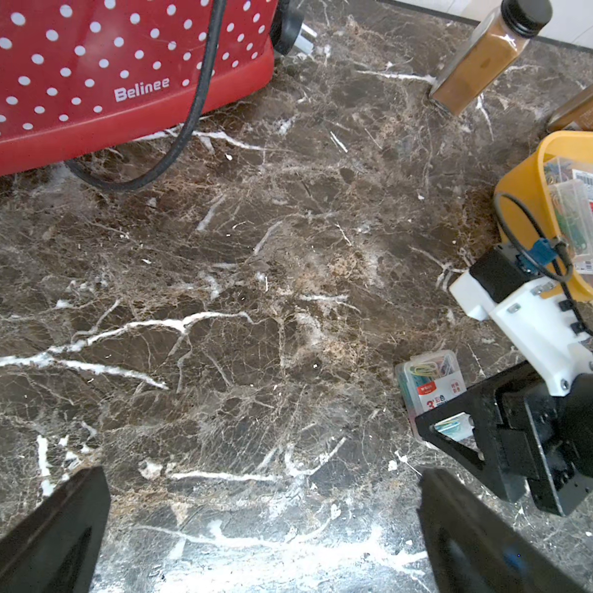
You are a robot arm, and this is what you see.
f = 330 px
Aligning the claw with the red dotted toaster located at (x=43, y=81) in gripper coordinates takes 13.6 centimetres to the left and 10.7 centimetres up.
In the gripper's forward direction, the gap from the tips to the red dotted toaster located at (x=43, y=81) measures 17.9 centimetres.
